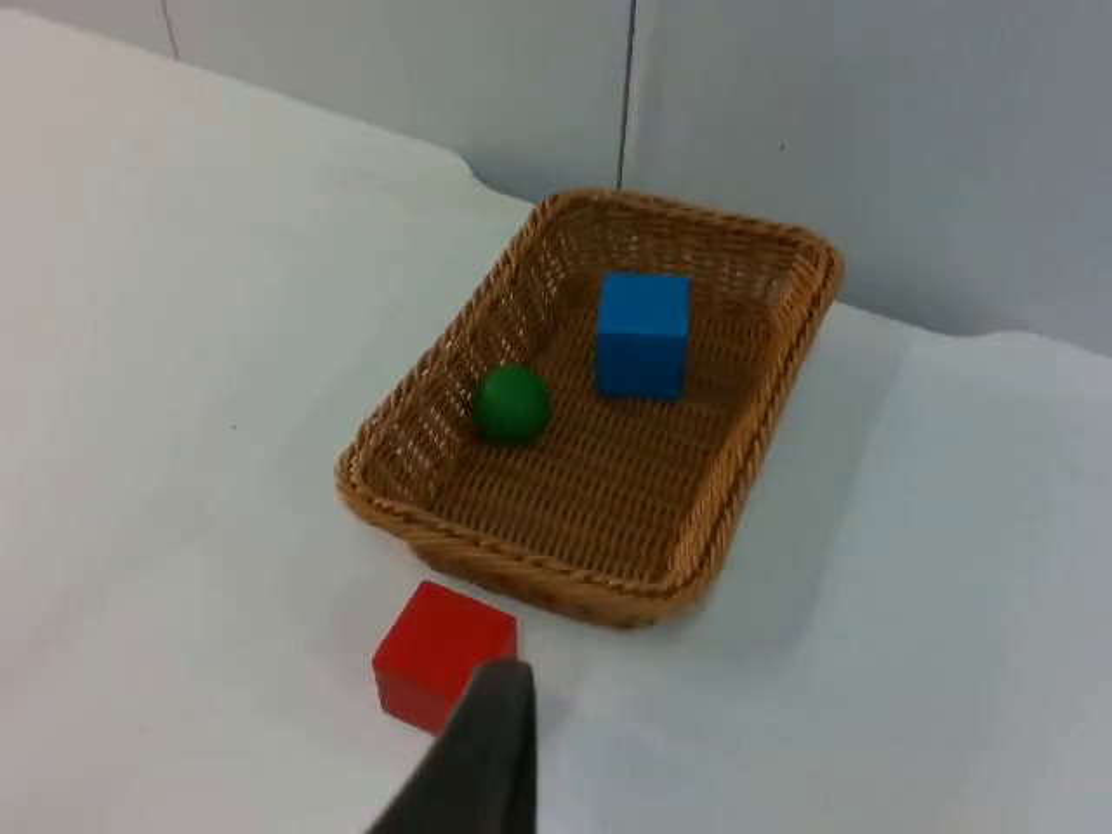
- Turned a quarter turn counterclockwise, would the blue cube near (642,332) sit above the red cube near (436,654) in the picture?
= yes
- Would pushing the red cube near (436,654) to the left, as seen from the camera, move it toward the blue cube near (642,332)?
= no
